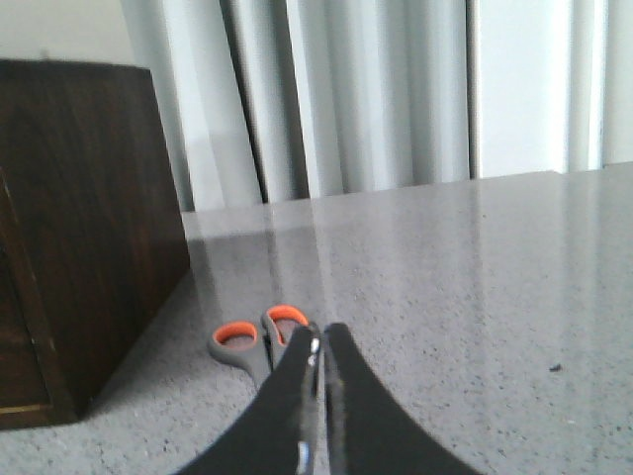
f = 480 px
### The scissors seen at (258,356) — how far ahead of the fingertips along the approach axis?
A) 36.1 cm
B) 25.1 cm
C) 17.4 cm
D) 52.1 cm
C

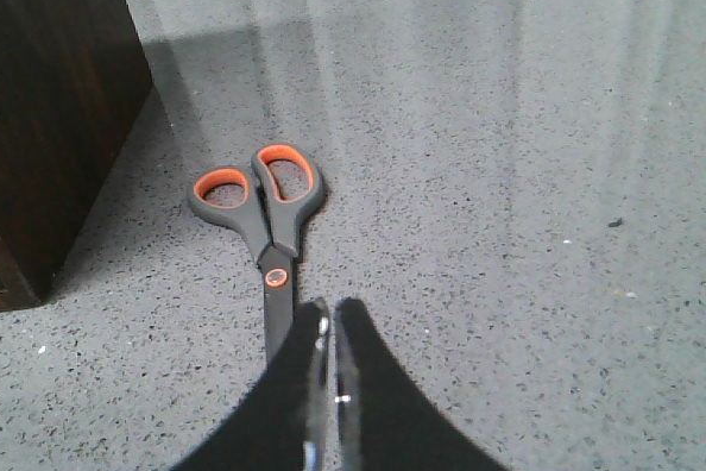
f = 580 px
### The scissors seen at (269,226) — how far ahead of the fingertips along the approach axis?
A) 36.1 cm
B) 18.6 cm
B

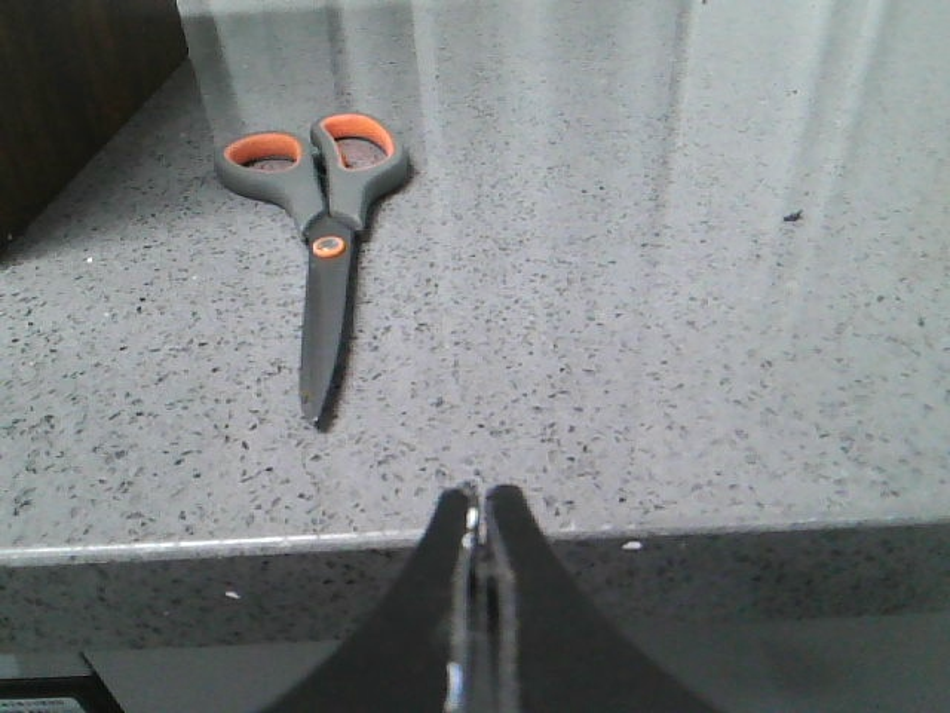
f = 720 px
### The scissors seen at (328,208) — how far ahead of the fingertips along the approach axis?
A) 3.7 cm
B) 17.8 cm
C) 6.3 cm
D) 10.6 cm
B

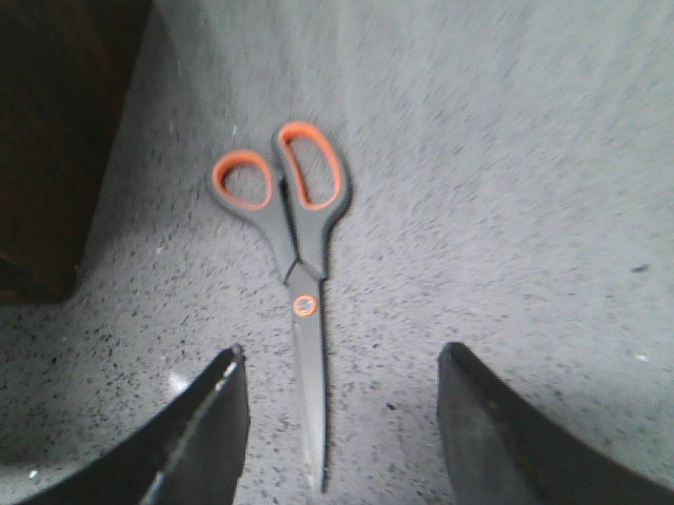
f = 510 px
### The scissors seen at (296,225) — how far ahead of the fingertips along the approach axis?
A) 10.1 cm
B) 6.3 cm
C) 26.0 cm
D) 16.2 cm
D

